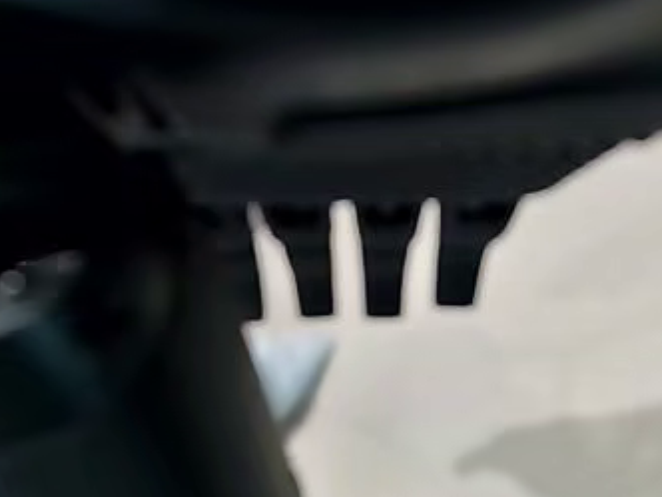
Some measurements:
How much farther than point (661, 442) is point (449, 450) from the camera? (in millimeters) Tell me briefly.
From the viewpoint, point (449, 450) is farther than point (661, 442) by approximately 62 millimetres.
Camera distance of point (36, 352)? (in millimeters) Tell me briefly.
In camera coordinates, point (36, 352) has a depth of 64 millimetres.
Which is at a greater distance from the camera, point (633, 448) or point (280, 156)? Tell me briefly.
Measured from the camera, the farther of point (633, 448) and point (280, 156) is point (633, 448).
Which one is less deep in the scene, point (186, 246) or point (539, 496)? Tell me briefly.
From the camera's viewpoint, the closer of point (186, 246) and point (539, 496) is point (186, 246).
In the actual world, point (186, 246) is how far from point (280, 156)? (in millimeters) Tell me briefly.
In the real scene, point (186, 246) and point (280, 156) are separated by 16 millimetres, point to point.
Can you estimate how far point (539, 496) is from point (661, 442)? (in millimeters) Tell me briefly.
Measured in 3D, the distance from point (661, 442) to point (539, 496) is 54 millimetres.
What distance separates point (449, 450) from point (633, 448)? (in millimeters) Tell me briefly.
The Euclidean distance from point (449, 450) to point (633, 448) measures 86 millimetres.
